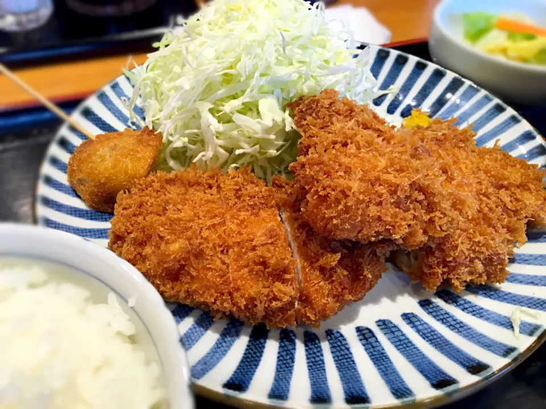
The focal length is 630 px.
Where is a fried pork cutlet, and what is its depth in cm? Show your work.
Position in the image: (238, 247)
Edge pixels: (115, 211), (372, 286)
Size in the image = √((372 − 115)² + (286 − 211)²) = 268 px
Real size ≈ 12.5 cm
Depth = focal length × real size ÷ size in the image = 630 × 12.5 ÷ 268 = 29.4 cm
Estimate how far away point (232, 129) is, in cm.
33.5
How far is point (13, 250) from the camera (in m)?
0.21
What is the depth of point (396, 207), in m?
0.29
